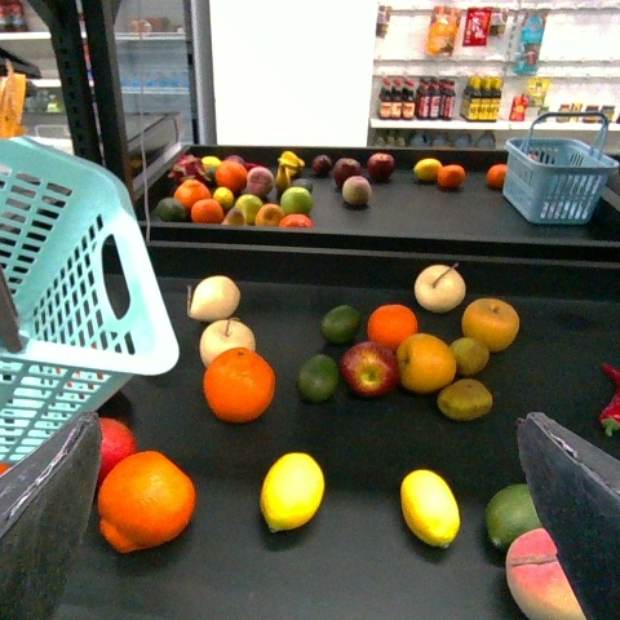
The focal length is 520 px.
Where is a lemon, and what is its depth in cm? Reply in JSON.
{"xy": [293, 483], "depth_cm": 54.4}
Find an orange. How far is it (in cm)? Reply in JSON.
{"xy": [147, 494], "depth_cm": 51.4}
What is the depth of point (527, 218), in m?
1.55
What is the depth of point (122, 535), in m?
0.51
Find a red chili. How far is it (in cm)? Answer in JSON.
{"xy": [615, 416], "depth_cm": 71.7}
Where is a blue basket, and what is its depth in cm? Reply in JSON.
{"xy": [557, 175], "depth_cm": 146.2}
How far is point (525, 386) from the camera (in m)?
0.79
